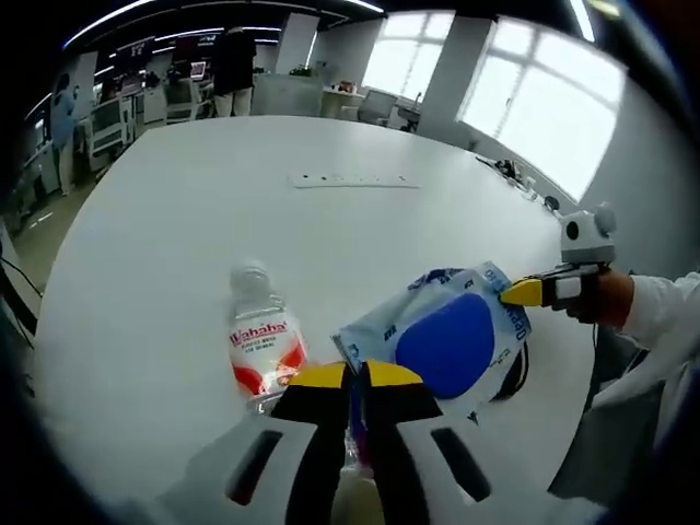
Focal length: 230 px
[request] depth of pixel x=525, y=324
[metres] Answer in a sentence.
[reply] That's 0.195m.
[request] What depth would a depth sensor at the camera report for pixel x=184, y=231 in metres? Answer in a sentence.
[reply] Its depth is about 0.226m.
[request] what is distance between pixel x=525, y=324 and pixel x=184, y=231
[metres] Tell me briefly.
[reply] Around 0.413m.
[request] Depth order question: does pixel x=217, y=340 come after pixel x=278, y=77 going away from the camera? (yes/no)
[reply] No.
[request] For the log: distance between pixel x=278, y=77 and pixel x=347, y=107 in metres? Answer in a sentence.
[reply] That's roughly 1.743m.
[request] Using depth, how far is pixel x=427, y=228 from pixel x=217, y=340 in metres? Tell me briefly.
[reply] Just about 0.339m.
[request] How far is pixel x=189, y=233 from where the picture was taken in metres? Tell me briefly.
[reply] Close to 0.227m.
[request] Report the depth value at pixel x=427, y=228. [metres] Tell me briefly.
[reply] 0.372m or so.
